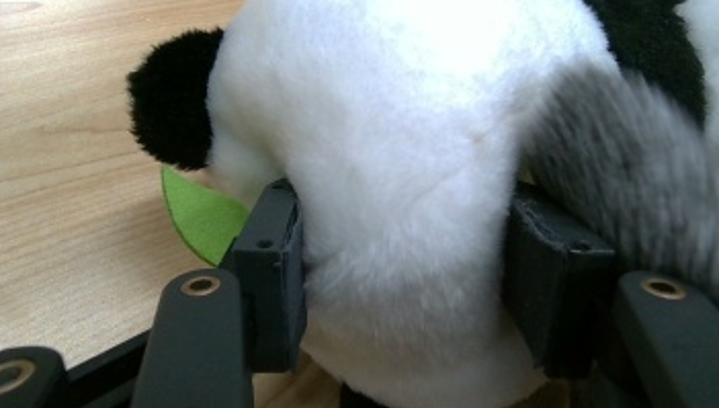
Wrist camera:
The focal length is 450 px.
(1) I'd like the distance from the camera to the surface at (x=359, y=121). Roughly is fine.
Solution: It's about 0.09m away.
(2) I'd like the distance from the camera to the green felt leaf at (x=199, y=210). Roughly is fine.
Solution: It's about 0.14m away.
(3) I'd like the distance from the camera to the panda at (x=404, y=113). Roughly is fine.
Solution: It's about 0.09m away.
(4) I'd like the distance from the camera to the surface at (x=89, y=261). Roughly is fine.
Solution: It's about 0.14m away.
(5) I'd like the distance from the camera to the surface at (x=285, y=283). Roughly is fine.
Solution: It's about 0.08m away.
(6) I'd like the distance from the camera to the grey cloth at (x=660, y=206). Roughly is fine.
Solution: It's about 0.08m away.
